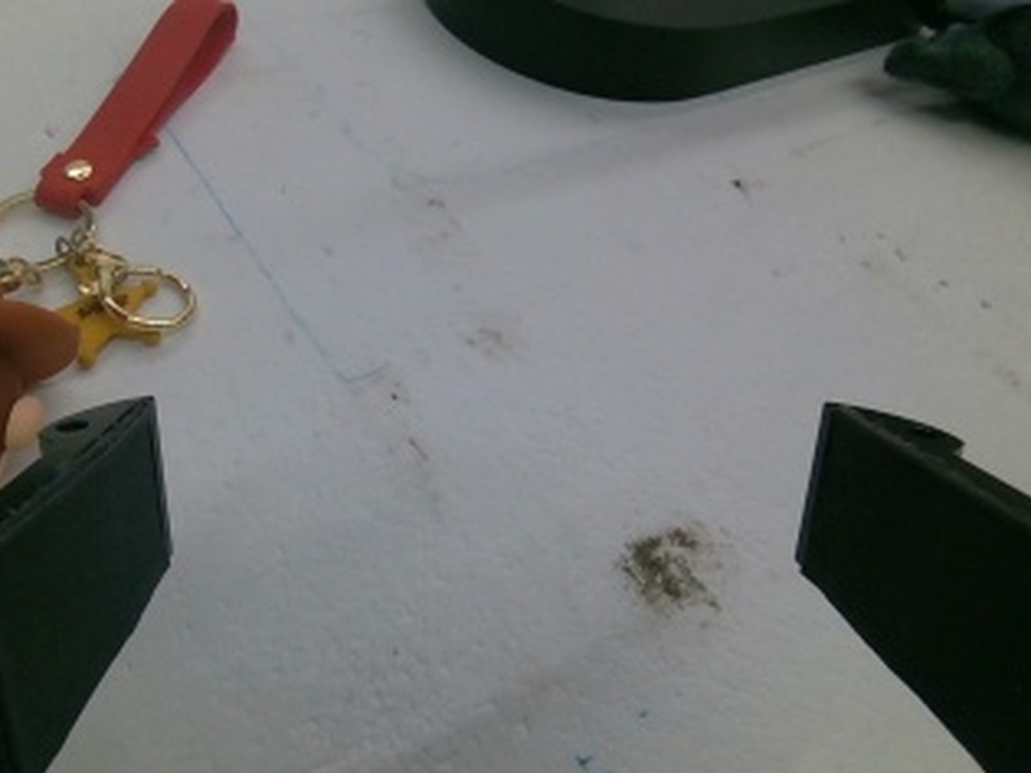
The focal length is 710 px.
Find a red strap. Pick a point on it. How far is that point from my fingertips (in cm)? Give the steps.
Where the fingertips would meet: at (473, 440), depth ≈ 11.4 cm
Red strap: at (142, 103), depth ≈ 22.1 cm
Ahead = object depth - fingertip depth = 22.1 - 11.4 = 10.7 cm
Right of the fingertips ≈ -9.4 cm
Down from the fingertips ≈ -9.8 cm
Distance = √(ahead² + right² + down²) = √(10.7² + (-9.4)² + (-9.8)²) = 17.3 cm
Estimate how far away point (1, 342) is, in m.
0.151
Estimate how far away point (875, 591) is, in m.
0.083
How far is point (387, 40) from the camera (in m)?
0.279
